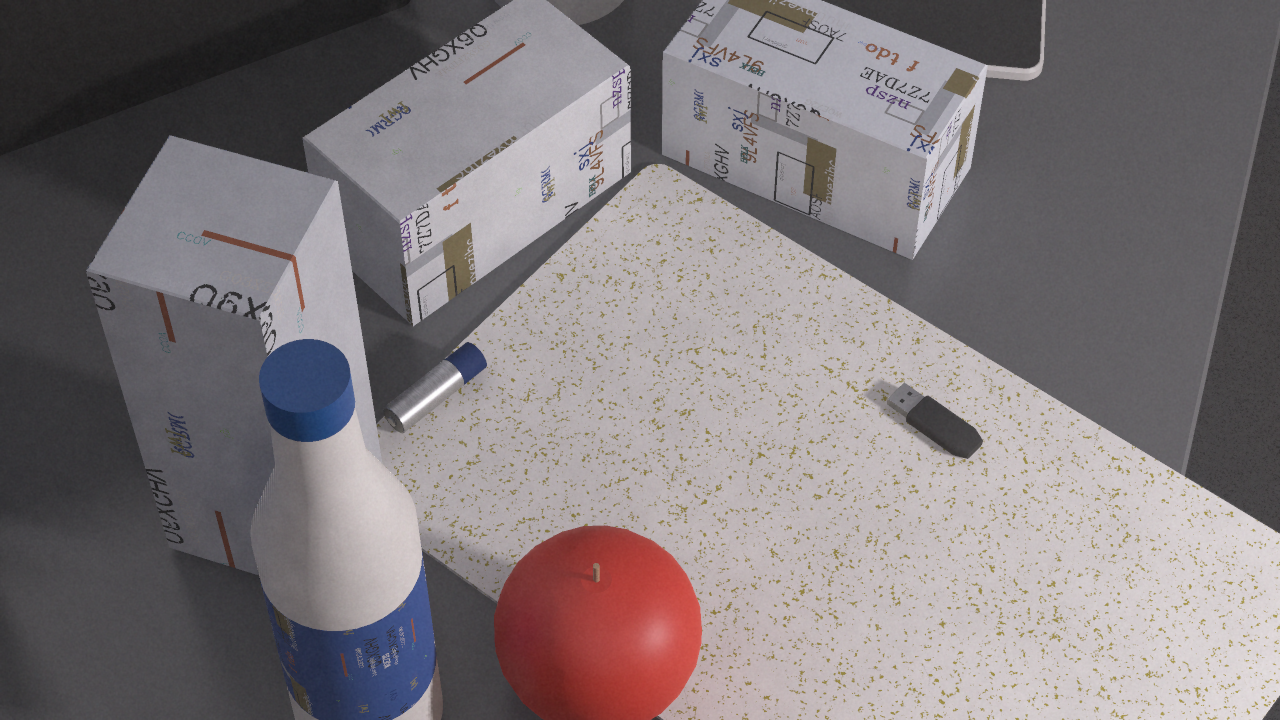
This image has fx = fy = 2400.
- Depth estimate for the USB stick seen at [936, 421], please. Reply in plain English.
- Its depth is about 41.3 inches.
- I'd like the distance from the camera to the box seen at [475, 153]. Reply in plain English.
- About 41.5 inches from the camera.
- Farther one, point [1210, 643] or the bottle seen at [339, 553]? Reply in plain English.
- I'd go with point [1210, 643].
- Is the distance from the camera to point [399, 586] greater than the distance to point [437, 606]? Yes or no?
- No.
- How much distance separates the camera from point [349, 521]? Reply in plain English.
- That's 32.7 inches.
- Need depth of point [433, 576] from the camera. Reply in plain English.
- Roughly 39.9 inches from the viewpoint.
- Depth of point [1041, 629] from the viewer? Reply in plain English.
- The depth is 39.2 inches.
